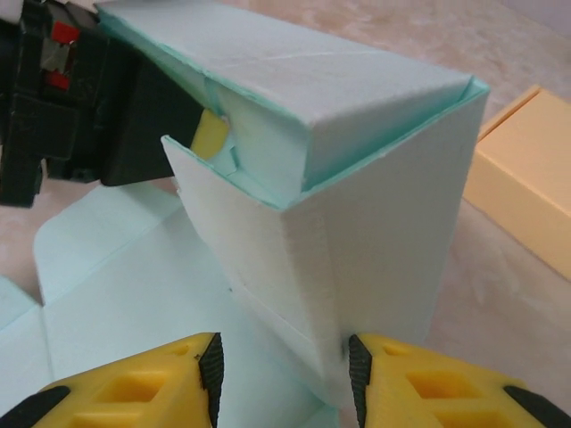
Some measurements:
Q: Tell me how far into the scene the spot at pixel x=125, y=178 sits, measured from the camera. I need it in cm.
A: 15.7 cm.
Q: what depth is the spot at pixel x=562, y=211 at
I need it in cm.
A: 21.2 cm.
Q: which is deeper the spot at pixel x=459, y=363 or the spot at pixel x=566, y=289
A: The spot at pixel x=566, y=289.
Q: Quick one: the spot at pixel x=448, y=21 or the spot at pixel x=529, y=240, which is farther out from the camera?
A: The spot at pixel x=448, y=21.
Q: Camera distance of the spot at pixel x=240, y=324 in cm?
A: 22.2 cm.
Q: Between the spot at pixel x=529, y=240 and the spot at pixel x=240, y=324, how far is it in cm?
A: 20.4 cm.
